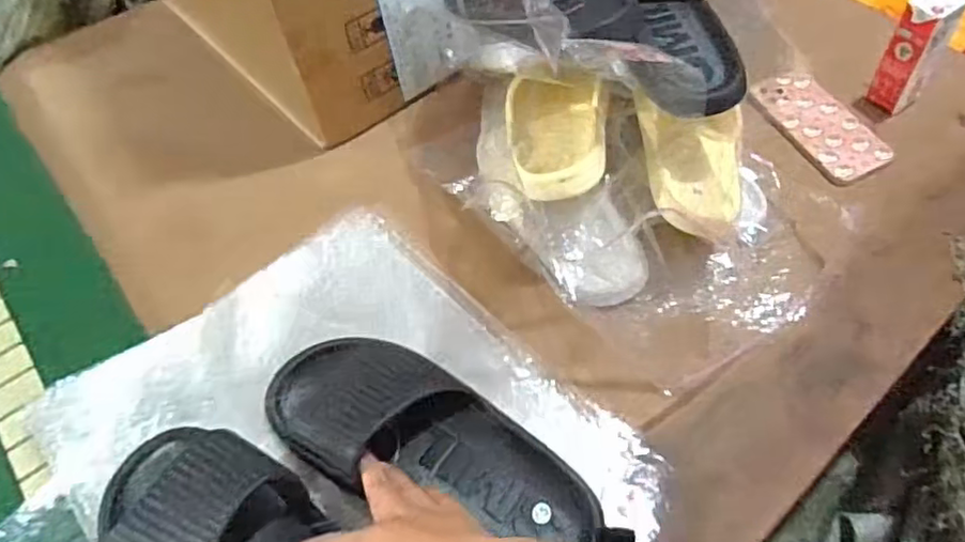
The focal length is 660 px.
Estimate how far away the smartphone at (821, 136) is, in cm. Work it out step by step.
Edge pixels: (772, 77), (869, 175)
Real span across the view: about 15.3 cm
Span in the image = sqrt((869 - 772)^2 + (175 - 77)^2) = 138 px
Depth = focal length * real span / span in the image = 660 * 15.3 / 138 = 73.2 cm
